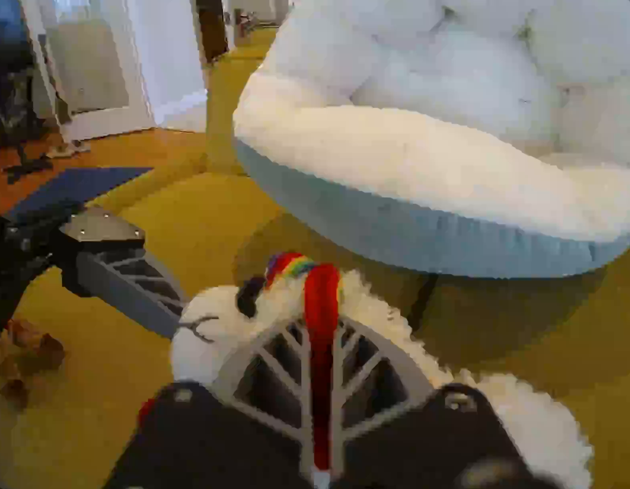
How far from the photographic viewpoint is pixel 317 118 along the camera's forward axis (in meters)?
0.389

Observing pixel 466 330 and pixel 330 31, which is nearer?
pixel 466 330

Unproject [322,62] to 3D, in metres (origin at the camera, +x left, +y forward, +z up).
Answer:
(-0.010, 0.469, 0.228)

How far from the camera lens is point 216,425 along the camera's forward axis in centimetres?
6.8

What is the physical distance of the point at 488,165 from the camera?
329 mm

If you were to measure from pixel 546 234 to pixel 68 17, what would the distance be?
3808 mm

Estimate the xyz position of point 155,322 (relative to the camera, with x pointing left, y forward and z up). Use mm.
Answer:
(70, 169, -35)

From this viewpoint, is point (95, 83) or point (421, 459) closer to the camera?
point (421, 459)

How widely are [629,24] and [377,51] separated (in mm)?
313

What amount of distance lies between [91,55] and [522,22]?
141.00 inches

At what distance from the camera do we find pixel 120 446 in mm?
318

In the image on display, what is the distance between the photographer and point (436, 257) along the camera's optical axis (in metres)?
0.338

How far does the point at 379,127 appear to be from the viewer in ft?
1.204

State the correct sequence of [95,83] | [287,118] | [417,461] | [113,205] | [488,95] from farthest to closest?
[95,83] → [113,205] → [488,95] → [287,118] → [417,461]

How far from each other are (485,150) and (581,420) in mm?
250

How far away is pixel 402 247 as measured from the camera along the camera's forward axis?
345 mm

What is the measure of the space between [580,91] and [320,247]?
1.274 feet

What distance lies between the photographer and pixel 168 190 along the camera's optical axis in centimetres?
75.1

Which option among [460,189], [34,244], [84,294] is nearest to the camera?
[34,244]

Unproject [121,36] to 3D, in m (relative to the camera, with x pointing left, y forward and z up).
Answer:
(1.577, 2.861, 1.655)

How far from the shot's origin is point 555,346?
14.36 inches

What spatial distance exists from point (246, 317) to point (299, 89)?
410mm

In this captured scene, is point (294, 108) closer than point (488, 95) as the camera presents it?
Yes
